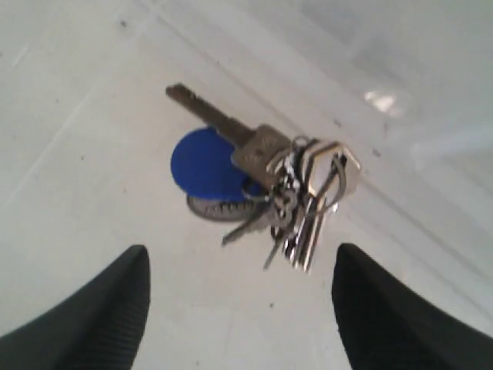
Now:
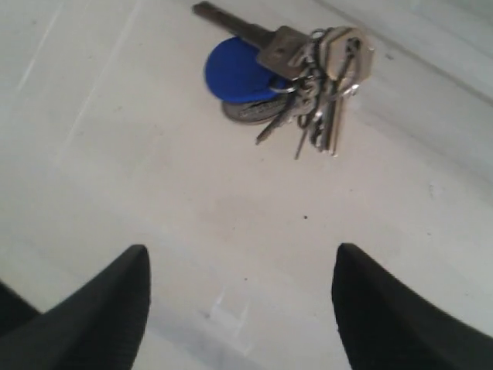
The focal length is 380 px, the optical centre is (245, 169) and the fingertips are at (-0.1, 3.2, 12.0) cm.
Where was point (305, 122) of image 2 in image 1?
[278, 234]
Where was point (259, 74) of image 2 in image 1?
[232, 174]
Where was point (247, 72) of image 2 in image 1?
[218, 169]
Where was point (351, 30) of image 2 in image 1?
[338, 145]
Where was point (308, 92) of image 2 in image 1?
[284, 203]
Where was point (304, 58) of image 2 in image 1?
[284, 166]
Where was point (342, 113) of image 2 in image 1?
[320, 231]
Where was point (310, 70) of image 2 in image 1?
[289, 179]
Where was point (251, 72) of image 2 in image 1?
[222, 170]
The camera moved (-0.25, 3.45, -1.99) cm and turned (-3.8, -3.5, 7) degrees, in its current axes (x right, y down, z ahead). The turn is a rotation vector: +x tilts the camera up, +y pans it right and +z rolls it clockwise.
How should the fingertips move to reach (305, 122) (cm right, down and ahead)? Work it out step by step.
Same point in image 1: (278, 234)
Lens distortion: small
Corrected for the turn = (278, 234) rotated by (3.8, 3.5, -7) degrees = (307, 203)
Parallax in y = 203 - 122 = 81 px
Pixels from centre = 203 - 169 = 34 px
Depth = (focal length * move down - pixels from centre * move ahead) / parallax = (380 * 3.45 - 34 * (-1.99)) / 81 = (1311 - (-67.66)) / 81 = 1378.66 / 81 = 17.0 cm
Right of the camera = (x - centre x) * depth / focal length = (305 - 245) * 17.0 / 380 = 2.7 cm
Down from the camera = (y - centre y) * depth / focal length = (122 - 169) * 17.0 / 380 = -2.1 cm
From the fingertips = (right, down, depth) - fingertips = (2.7, -2.1, 17.0) - (-0.1, 3.2, 12.0) = (2.8, -5.3, 5.0) cm
Between the fingers? no
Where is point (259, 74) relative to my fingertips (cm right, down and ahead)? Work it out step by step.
Same point in image 1: (232, 174)
Lens distortion: small
Corrected for the turn = (232, 174) rotated by (3.8, 3.5, -7) degrees = (254, 149)
Parallax in y = 149 - 74 = 75 px
Pixels from centre = 149 - 169 = -20 px
Depth = (focal length * move down - pixels from centre * move ahead) / parallax = (380 * 3.45 - (-20) * (-1.99)) / 75 = (1311 - 39.8) / 75 = 1271.2 / 75 = 16.9 cm
Right of the camera = (x - centre x) * depth / focal length = (259 - 245) * 16.9 / 380 = 0.6 cm
Down from the camera = (y - centre y) * depth / focal length = (74 - 169) * 16.9 / 380 = -4.2 cm
From the fingertips = (right, down, depth) - fingertips = (0.6, -4.2, 16.9) - (-0.1, 3.2, 12.0) = (0.7, -7.4, 4.9) cm
Between the fingers? no
